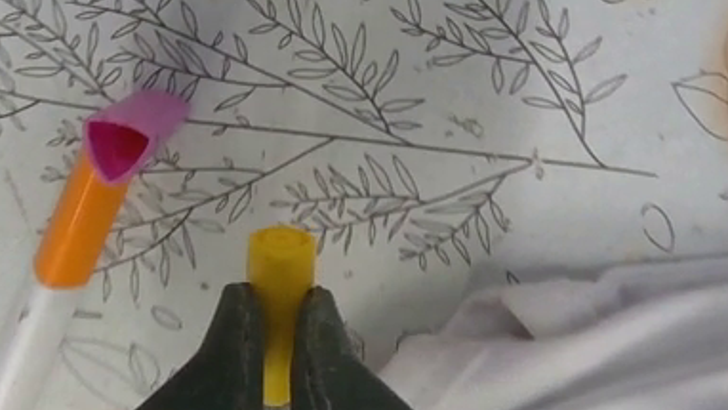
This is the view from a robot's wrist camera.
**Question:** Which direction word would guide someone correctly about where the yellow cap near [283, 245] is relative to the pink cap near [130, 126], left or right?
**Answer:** Right.

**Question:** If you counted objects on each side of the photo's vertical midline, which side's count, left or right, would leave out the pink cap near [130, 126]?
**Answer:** Right.

